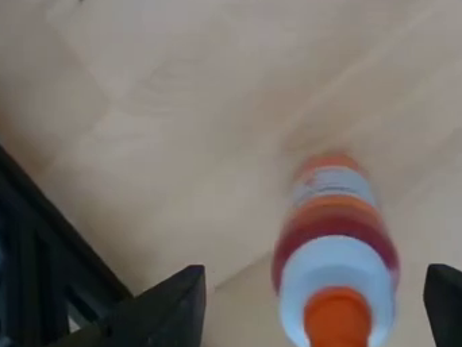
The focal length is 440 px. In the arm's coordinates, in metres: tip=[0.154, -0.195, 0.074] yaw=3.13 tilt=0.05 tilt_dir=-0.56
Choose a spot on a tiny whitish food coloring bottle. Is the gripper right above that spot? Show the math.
Tiny whitish food coloring bottle: at (334, 255)
Where the gripper would land: (301, 269)
Gap right in the image ~ 0.008 m
Gap up in the image ~ 0.004 m
Image right, in the arm's axes = (cos(yaw), sin(yaw)) = (cos(3.13), sin(3.13)) = (-1.000, 0.012)
Image up, in the arm's axes = (-sin(yaw), cos(yaw)) = (-0.012, -1.000)
Move = gap right * image right + gap up * image up = 0.008 * (-1.000, 0.012) + 0.004 * (-0.012, -1.000) = (-0.008, -0.004) m
New position = tip + move = (0.154, -0.195) + (-0.008, -0.004) = (0.146, -0.199) m
Length of the move = sqrt((-0.008)**2 + (-0.004)**2) = 0.009 m
Lined up (within 0.02 m)? 0.009 < 0.02, so yes
